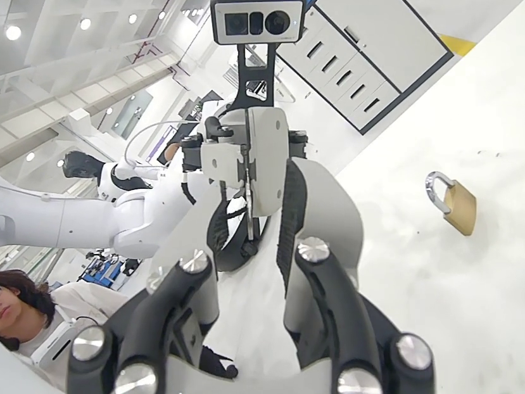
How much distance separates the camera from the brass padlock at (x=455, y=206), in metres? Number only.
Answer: 0.276
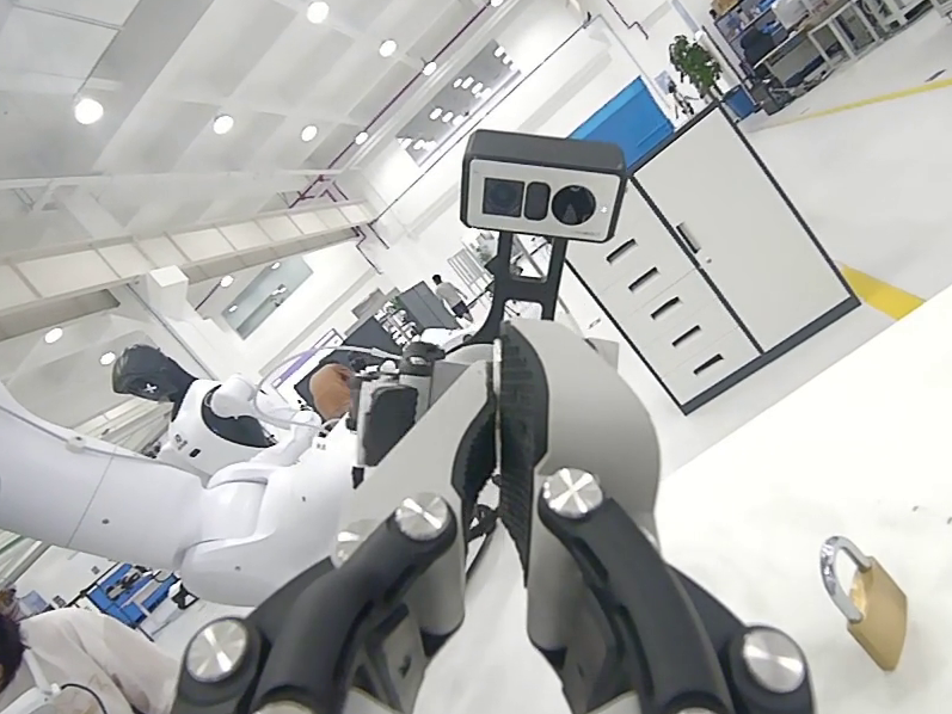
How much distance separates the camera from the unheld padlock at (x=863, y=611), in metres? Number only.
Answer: 0.270
